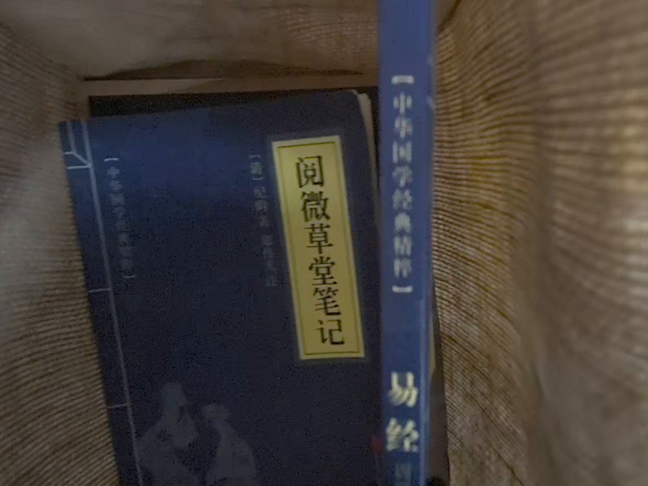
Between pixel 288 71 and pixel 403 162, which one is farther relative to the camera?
pixel 288 71

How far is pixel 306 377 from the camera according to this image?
0.655 ft

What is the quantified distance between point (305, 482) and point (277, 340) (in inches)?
2.57

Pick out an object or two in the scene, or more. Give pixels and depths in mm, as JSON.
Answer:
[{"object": "navy book", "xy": [404, 178], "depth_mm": 64}]

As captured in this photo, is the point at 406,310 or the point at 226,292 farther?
the point at 226,292

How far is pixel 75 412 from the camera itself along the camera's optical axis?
0.620ft

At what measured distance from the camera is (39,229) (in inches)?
7.24

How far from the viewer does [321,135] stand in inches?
7.28

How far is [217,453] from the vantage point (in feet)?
0.68

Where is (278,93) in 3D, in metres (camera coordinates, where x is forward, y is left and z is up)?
(0.203, 0.019, 0.063)

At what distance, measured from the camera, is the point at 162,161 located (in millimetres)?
191

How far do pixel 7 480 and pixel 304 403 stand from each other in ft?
0.33

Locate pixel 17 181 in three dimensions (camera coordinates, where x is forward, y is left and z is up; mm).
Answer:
(177, 105, 20)

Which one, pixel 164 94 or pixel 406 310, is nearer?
pixel 406 310

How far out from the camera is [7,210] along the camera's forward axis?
0.559ft

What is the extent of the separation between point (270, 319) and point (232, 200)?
5.0 centimetres

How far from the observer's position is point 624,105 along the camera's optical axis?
0.187 ft
